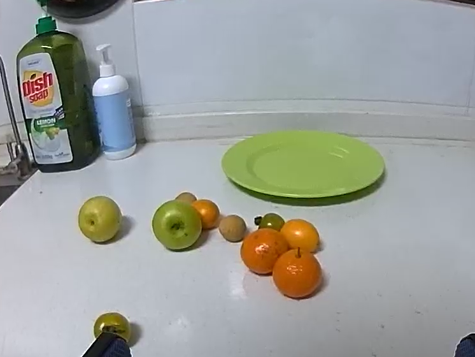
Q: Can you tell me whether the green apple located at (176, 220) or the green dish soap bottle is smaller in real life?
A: green apple
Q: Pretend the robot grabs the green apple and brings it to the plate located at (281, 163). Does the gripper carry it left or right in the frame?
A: right
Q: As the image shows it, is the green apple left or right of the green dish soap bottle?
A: right
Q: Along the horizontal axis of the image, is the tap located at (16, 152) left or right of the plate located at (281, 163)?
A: left
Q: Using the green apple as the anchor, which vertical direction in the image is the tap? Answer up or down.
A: up
